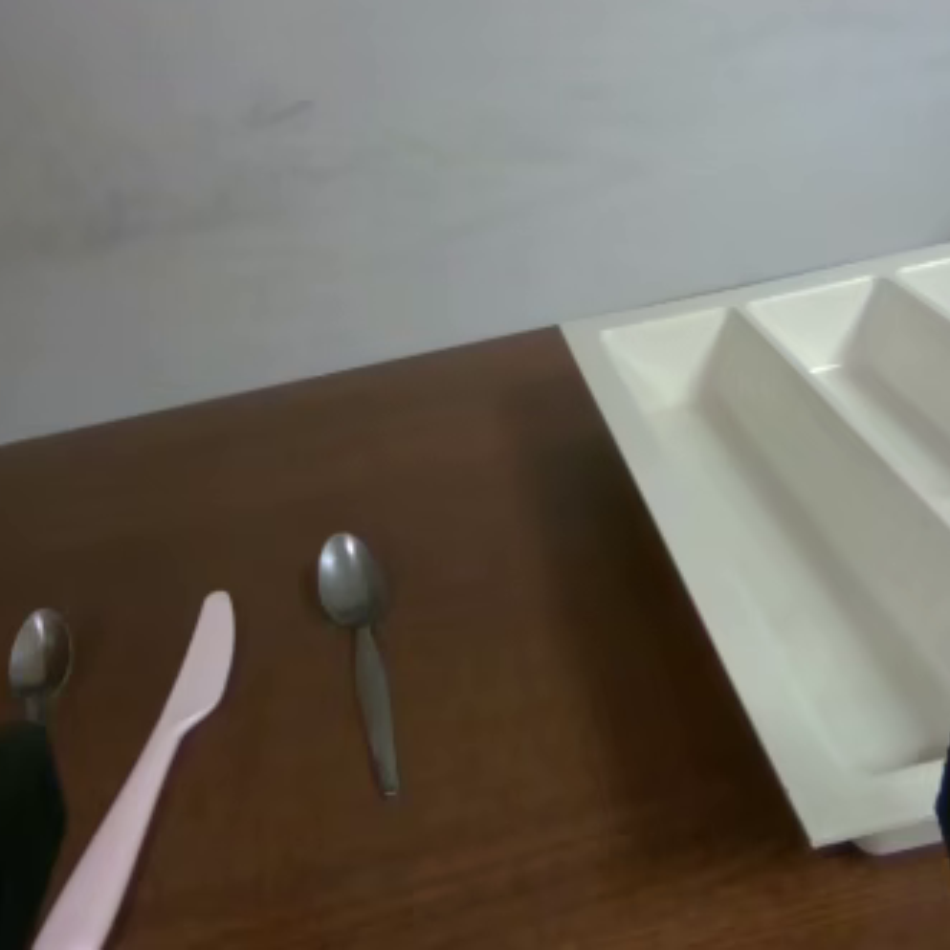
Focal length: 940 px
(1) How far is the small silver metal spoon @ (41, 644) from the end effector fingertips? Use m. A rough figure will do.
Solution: 0.37 m
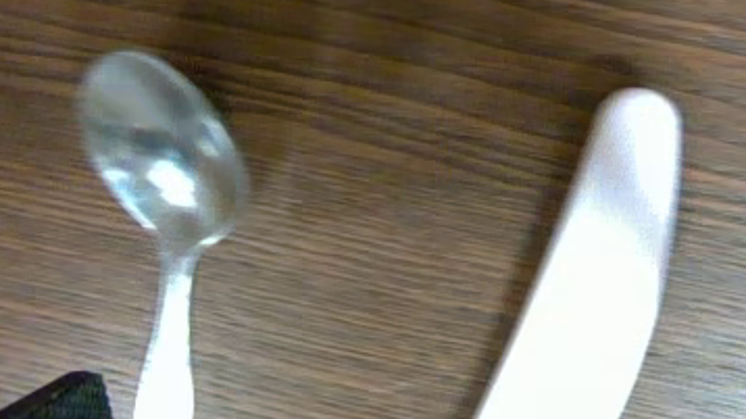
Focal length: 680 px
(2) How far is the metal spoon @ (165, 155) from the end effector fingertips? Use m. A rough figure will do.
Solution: 0.05 m
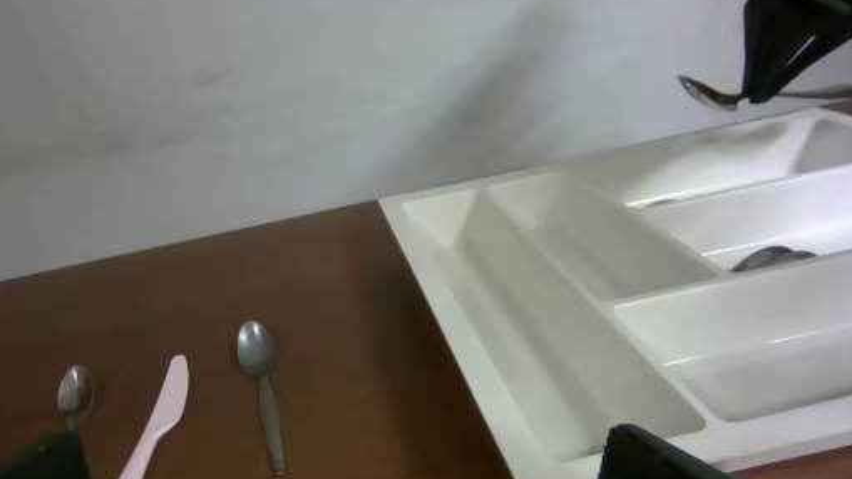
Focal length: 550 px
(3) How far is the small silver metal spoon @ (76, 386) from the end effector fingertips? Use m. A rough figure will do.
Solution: 0.37 m
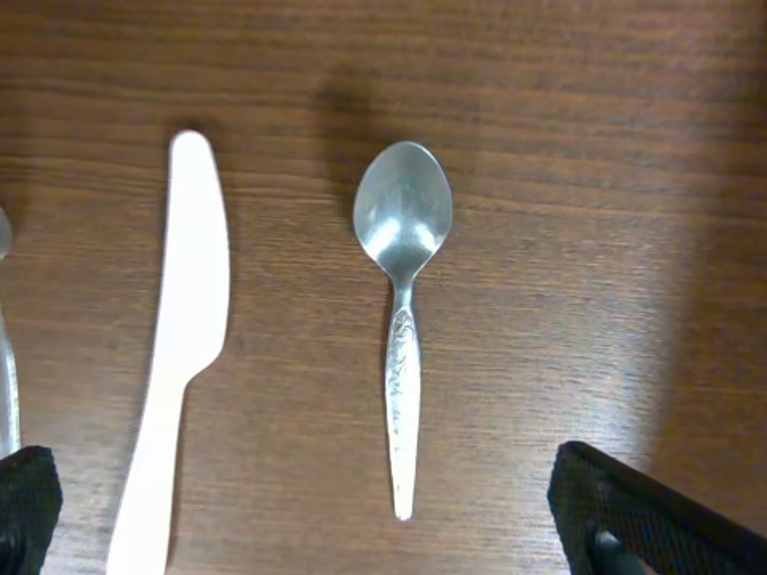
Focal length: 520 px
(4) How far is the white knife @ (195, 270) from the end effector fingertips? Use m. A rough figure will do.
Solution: 0.09 m
